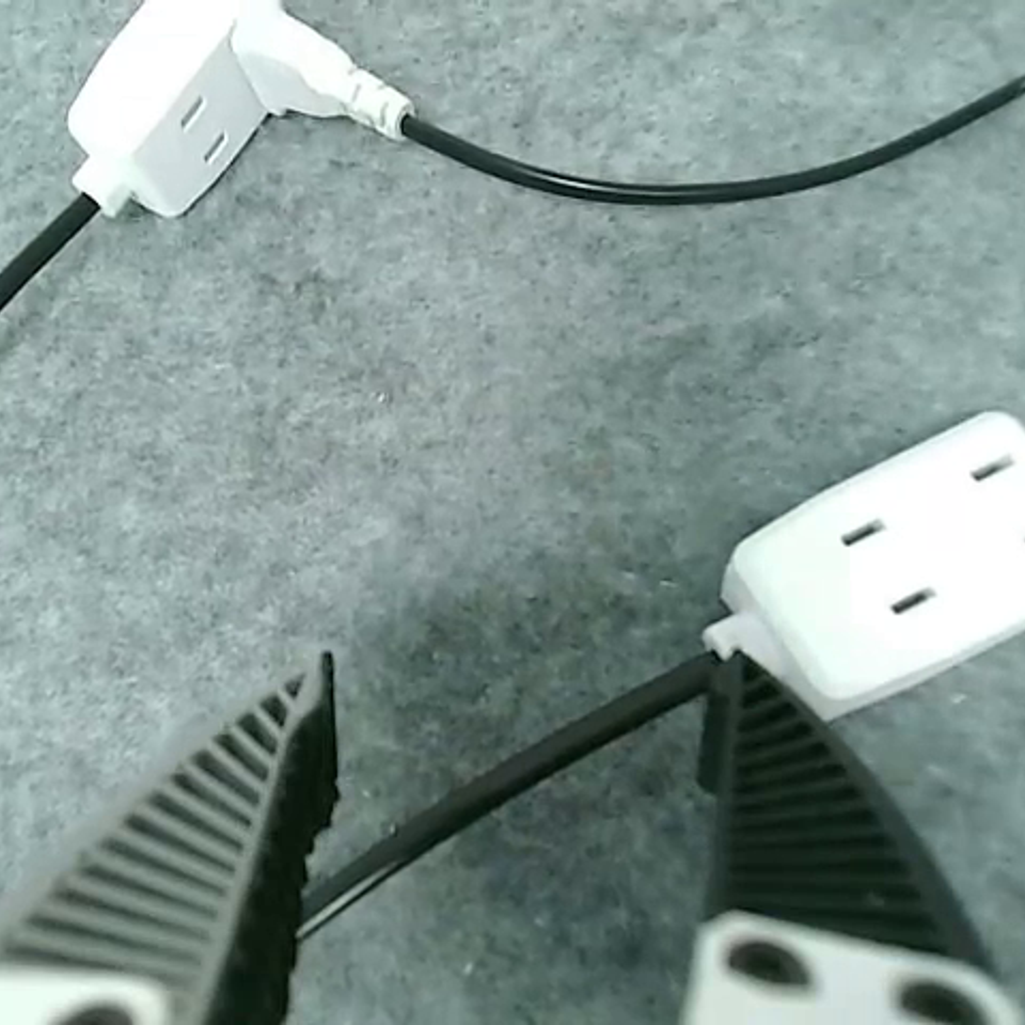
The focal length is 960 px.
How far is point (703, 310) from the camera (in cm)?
16.1
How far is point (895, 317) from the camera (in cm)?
15.4
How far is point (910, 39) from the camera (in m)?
0.16
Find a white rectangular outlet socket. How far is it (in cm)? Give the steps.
Position in the image: (921, 560)
Endpoints: (855, 475), (951, 668)
Size in pixels = √((951 - 855)² + (668 - 475)²) = 216 px
Actual size ≈ 2.9 cm
Depth = focal length × actual size / size in pixels = 960 × 2.9 / 216 = 12.9 cm
